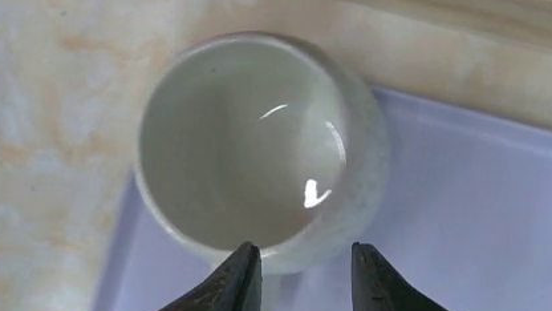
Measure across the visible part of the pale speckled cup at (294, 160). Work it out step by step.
Physical size ≈ 9.1 cm
Endpoints: (140, 122), (385, 183)
Size in the image = √((385 − 140)² + (183 − 122)²) = 252 px
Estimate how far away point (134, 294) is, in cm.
27.2
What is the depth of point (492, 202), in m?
0.243
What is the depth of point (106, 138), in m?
0.280
